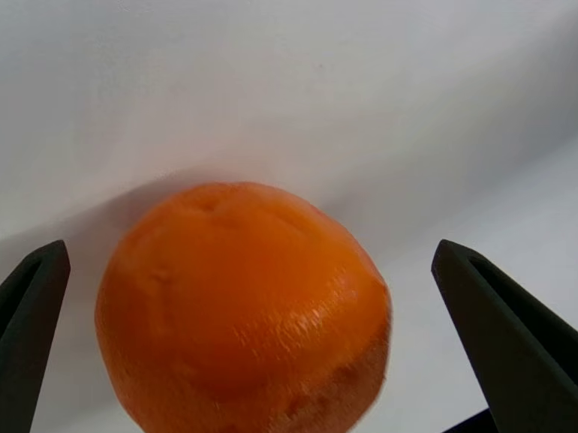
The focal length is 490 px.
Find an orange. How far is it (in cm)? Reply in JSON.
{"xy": [243, 329], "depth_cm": 9.7}
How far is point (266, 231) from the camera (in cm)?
10.7
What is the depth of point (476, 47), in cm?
16.1
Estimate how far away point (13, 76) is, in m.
0.12
